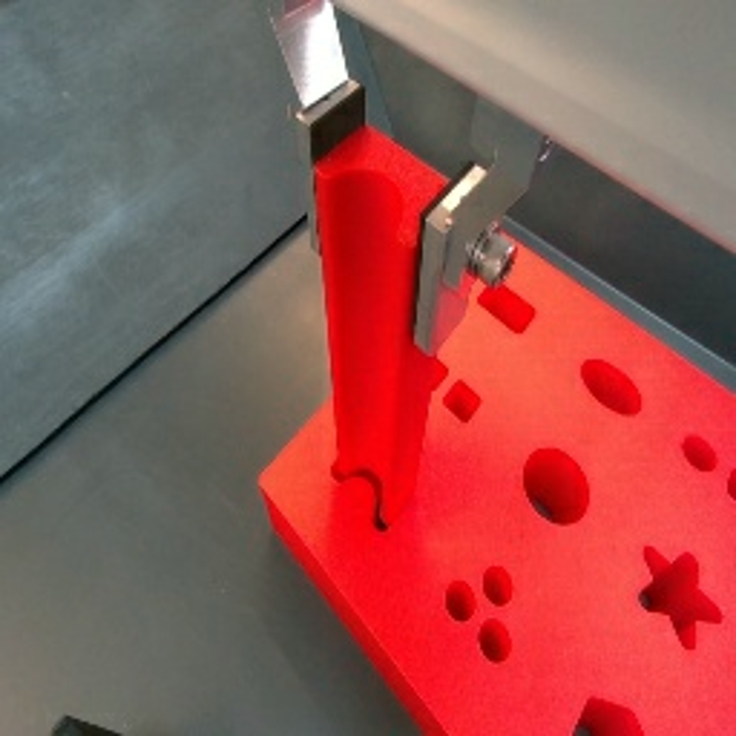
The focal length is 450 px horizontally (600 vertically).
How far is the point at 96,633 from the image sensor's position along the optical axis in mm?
258

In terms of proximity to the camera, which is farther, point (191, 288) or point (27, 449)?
point (191, 288)

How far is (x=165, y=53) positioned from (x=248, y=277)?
15.1cm

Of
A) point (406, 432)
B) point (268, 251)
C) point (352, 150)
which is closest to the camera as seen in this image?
point (352, 150)

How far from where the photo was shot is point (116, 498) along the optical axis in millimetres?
297

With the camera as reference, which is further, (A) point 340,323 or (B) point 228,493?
(B) point 228,493

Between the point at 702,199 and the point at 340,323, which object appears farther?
the point at 340,323

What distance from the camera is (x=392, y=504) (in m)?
0.220

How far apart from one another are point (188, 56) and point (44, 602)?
0.325 meters

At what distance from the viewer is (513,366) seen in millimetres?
284

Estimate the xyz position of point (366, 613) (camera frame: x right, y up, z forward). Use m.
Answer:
(0.003, -0.090, 0.217)

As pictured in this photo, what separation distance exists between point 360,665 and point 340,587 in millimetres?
52

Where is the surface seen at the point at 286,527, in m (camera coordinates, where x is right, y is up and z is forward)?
(-0.042, -0.068, 0.253)

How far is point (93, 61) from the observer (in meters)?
0.340

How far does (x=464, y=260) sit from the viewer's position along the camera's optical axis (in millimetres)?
111

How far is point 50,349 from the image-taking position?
12.61 inches

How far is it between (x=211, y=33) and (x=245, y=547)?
0.326 m

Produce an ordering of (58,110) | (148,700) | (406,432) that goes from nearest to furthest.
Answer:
1. (406,432)
2. (148,700)
3. (58,110)

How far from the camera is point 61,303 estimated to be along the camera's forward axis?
325mm

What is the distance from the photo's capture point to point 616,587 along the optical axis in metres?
0.221

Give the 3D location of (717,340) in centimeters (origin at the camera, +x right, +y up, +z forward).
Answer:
(27.7, 1.6, 34.4)

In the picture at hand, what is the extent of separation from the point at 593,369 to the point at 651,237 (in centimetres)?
12.6

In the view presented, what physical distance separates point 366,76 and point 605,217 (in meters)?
0.248
